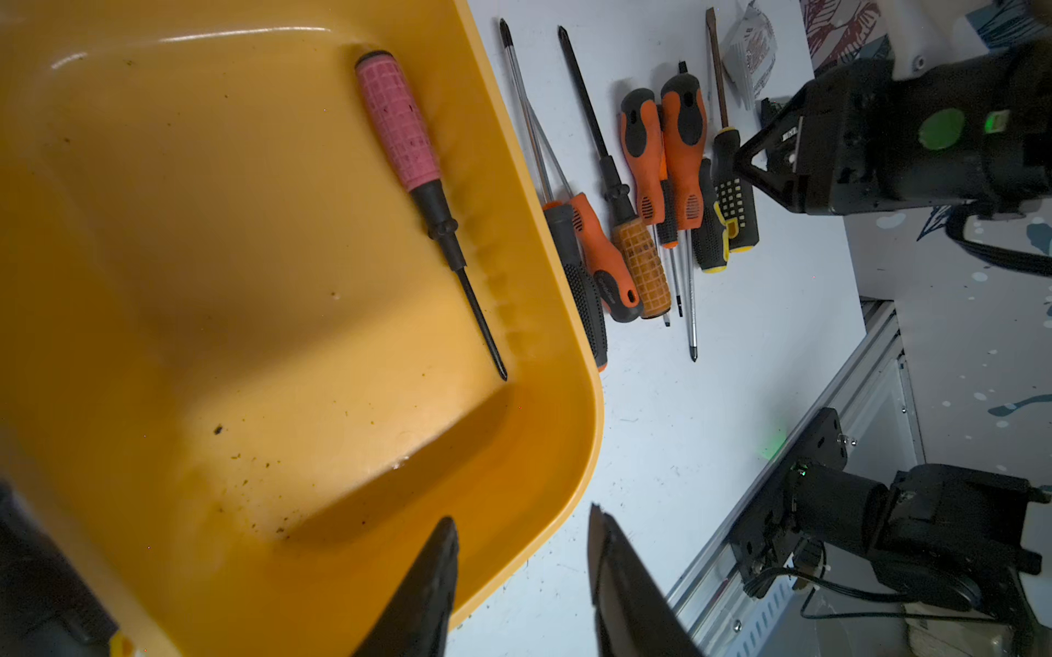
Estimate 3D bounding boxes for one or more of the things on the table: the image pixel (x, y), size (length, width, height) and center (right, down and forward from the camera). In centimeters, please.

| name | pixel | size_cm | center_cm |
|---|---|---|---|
| orange screwdriver | [633, 240] | [18.4, 2.0, 2.5] | [5.4, -9.4, 23.9] |

